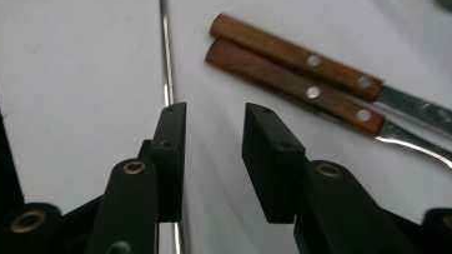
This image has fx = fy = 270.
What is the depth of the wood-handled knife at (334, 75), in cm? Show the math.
True size ≈ 1.2 cm
Edge pixels: (331, 84), (340, 63)
Apparent size = √((340 - 331)² + (84 - 63)²) = 23 px
Distance from the camera = focal length · true size / apparent size = 270 · 1.2 / 23 = 14.1 cm
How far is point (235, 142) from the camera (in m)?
0.147
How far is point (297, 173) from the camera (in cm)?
7.2
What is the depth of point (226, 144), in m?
0.146
